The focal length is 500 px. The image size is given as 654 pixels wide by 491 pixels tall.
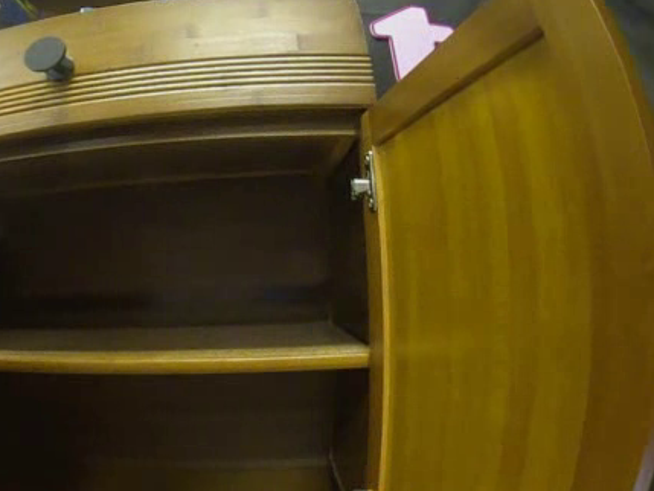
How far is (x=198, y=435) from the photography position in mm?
349

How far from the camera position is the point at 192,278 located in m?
0.360

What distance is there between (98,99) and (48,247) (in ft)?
0.700

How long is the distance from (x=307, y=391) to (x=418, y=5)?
1.614 feet

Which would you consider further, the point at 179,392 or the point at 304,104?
the point at 179,392

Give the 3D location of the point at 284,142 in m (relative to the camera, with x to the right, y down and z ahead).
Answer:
(-0.018, -0.052, 0.213)

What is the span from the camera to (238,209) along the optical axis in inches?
14.51

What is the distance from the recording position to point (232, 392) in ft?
1.167

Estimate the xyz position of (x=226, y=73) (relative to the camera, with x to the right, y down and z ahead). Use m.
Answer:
(-0.038, -0.081, 0.186)

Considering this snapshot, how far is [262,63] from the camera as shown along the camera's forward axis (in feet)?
0.622

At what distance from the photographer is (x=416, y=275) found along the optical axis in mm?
164

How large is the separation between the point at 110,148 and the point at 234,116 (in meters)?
0.055

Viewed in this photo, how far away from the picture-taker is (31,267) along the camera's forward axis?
0.331 metres

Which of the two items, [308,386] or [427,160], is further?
[308,386]

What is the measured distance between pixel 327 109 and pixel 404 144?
0.047 m

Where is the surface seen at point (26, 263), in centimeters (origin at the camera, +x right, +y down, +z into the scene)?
(-23.4, 1.1, 33.0)

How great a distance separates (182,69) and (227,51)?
0.021 metres

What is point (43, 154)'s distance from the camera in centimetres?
18.3

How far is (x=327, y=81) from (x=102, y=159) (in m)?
0.112

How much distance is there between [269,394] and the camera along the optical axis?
36.0cm
